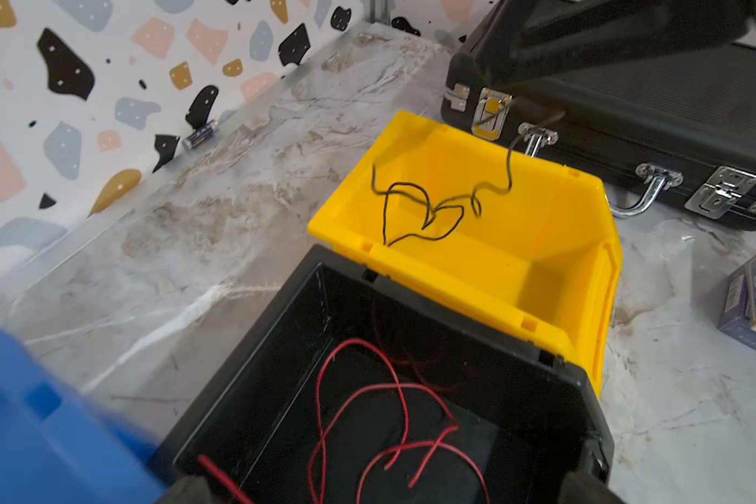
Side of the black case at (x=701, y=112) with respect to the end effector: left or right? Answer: right
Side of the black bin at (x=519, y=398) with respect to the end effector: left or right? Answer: right
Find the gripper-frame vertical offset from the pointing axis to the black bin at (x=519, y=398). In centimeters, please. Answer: down: 4.1 centimeters
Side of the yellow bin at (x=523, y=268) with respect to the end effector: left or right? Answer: right
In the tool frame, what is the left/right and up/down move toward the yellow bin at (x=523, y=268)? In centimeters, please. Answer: right: 10.4 centimeters and down: 2.6 centimeters
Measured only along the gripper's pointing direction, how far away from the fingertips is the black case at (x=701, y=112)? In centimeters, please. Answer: about 26.7 centimeters
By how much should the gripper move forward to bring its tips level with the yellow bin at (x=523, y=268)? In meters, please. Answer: about 0.187 meters
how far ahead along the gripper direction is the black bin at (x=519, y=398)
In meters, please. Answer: about 0.076 meters
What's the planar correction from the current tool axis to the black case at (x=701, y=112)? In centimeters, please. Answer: right: 26.1 centimeters and up: 7.1 centimeters
